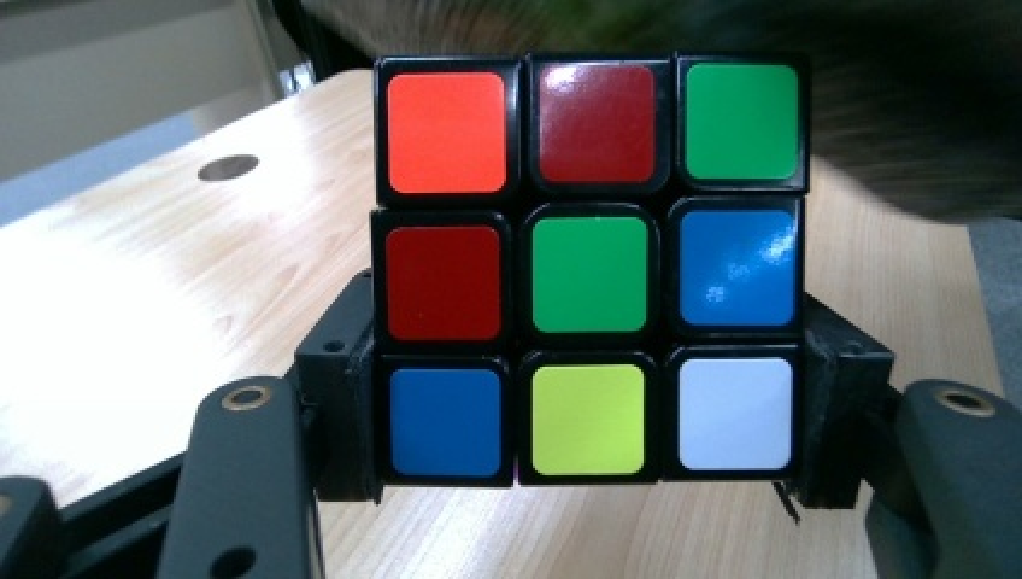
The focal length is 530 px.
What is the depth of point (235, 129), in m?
0.507
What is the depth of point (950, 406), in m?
0.065
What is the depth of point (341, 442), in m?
0.076
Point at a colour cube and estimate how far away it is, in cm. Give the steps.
Location: (594, 177)
Endpoints: (374, 268), (801, 268)
Apparent span = 801 - 374 = 427 px
Real span ≈ 6.2 cm
Depth = focal length × real span / apparent span = 530 × 6.2 / 427 = 7.7 cm
